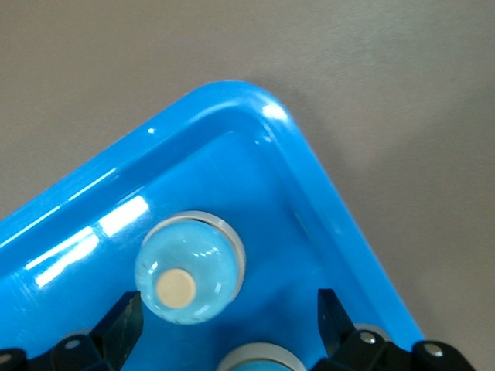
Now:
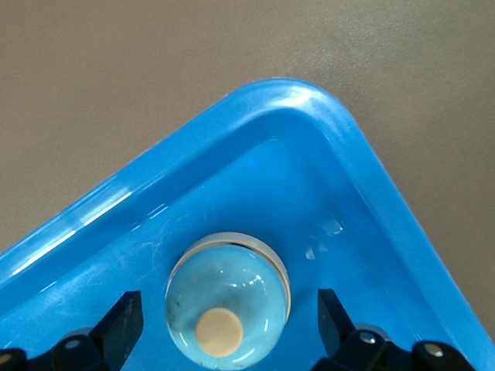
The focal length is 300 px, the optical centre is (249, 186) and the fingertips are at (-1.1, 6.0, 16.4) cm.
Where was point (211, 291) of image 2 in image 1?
[172, 256]
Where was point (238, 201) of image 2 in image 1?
[204, 185]
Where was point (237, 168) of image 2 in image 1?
[203, 156]
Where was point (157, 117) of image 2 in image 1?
[134, 110]
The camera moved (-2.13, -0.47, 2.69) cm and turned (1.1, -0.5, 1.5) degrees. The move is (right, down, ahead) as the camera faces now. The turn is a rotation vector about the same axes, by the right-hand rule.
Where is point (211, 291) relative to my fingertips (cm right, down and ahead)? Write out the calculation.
Same point in image 1: (172, 256)
Lens distortion: small
Corrected for the turn = (172, 256) rotated by (-1.1, 0.5, -1.5) degrees = (176, 264)
Disparity in x = 176 − 211 = -35 px
Pixels from centre = 176 − 249 = -73 px
Depth = (focal length × move right − pixels from centre × move ahead) ÷ disparity = (300 × (-2.13) − (-73) × 2.69) ÷ (-35) = (-639 − (-196.37)) ÷ (-35) = -442.63 ÷ (-35) = 12.6 cm
Right of the camera = (x − centre x) × depth ÷ focal length = (211 − 249) × 12.6 ÷ 300 = -1.6 cm
Down from the camera = (y − centre y) × depth ÷ focal length = (291 − 186) × 12.6 ÷ 300 = 4.4 cm
From the fingertips = (right, down, depth) − fingertips = (-1.6, 4.4, 12.6) − (-1.1, 6.0, 16.4) = (-0.5, -1.6, -3.8) cm
If I closed now, would that point be between the fingertips? no
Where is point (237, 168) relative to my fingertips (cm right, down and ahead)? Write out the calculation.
Same point in image 1: (203, 156)
Lens distortion: small
Corrected for the turn = (203, 156) rotated by (-1.1, 0.5, -1.5) degrees = (205, 163)
Disparity in x = 205 − 237 = -32 px
Pixels from centre = 205 − 249 = -44 px
Depth = (focal length × move right − pixels from centre × move ahead) ÷ disparity = (300 × (-2.13) − (-44) × 2.69) ÷ (-32) = (-639 − (-118.36)) ÷ (-32) = -520.64 ÷ (-32) = 16.3 cm
Right of the camera = (x − centre x) × depth ÷ focal length = (237 − 249) × 16.3 ÷ 300 = -0.7 cm
Down from the camera = (y − centre y) × depth ÷ focal length = (168 − 186) × 16.3 ÷ 300 = -1.0 cm
From the fingertips = (right, down, depth) − fingertips = (-0.7, -1.0, 16.3) − (-1.1, 6.0, 16.4) = (0.4, -7.0, -0.1) cm
If I closed now, would that point be between the fingertips? no
